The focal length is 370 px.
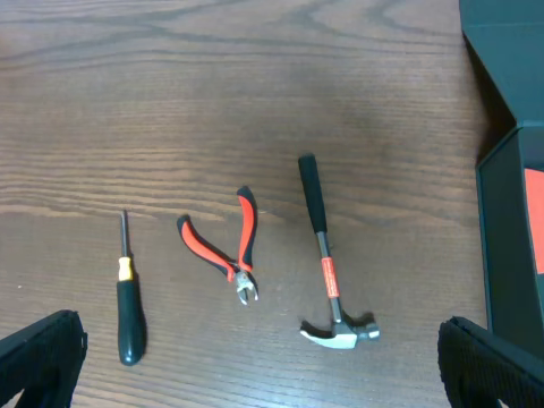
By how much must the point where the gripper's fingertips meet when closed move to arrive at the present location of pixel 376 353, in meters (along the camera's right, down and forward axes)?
(0.093, 0.094, 0.220)

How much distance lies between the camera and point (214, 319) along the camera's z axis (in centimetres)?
34.1

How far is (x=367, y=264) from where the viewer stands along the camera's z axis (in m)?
0.339

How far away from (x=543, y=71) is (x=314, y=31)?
22.9 cm

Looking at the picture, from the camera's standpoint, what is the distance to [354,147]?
37.5 centimetres

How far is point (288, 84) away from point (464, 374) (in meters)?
0.366

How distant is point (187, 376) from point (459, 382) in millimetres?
293

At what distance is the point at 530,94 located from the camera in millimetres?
304

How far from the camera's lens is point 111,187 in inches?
15.67

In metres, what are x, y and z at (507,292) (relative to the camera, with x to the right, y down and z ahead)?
(0.180, 0.068, 0.284)

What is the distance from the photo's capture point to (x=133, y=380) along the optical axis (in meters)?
0.334

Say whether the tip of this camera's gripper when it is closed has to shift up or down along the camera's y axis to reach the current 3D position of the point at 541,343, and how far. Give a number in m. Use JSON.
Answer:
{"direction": "down", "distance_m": 0.055}

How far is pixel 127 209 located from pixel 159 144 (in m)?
0.079

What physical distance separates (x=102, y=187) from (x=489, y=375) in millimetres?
401

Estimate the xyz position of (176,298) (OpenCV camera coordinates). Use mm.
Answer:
(-93, 91, 352)

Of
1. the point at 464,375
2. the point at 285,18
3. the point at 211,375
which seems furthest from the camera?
the point at 285,18

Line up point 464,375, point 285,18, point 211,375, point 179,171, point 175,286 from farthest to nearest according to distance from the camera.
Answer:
point 285,18
point 179,171
point 175,286
point 211,375
point 464,375

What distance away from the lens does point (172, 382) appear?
0.329m

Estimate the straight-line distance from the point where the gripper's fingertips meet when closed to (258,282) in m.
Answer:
0.255

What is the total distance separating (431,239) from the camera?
0.338 m

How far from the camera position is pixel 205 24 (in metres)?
0.450

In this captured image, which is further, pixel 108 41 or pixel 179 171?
pixel 108 41

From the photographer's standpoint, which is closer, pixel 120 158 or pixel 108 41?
pixel 120 158

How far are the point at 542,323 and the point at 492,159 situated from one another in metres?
0.143

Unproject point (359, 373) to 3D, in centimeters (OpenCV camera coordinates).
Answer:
(7.4, 14.4, 31.2)

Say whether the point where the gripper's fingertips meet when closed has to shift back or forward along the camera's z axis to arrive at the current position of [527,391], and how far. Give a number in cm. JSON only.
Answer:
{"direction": "back", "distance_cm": 2.8}
